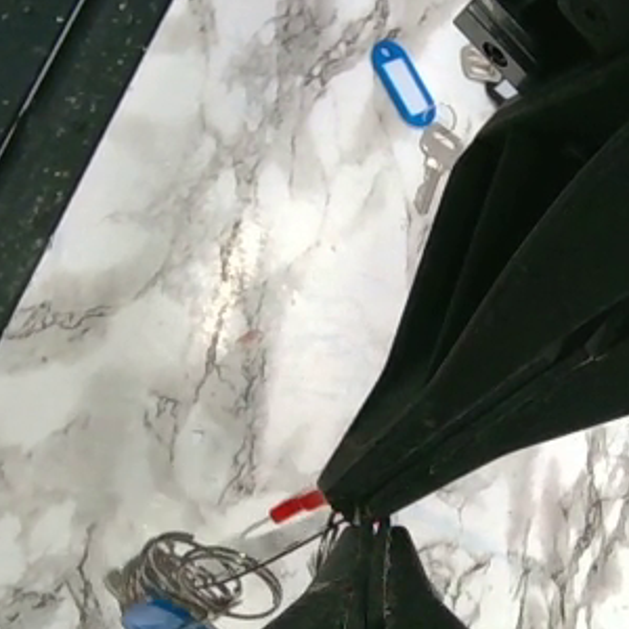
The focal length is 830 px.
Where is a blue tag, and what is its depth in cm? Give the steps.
Location: (395, 70)
Edge pixels: (380, 42), (425, 124)
Apparent span = √((425 - 380)² + (124 - 42)²) = 94 px
Actual span ≈ 4.9 cm
Distance from the camera = focal length · actual span / apparent span = 830 · 4.9 / 94 = 43.3 cm
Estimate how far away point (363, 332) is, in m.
0.404
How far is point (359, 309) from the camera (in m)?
0.404
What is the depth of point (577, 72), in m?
0.127
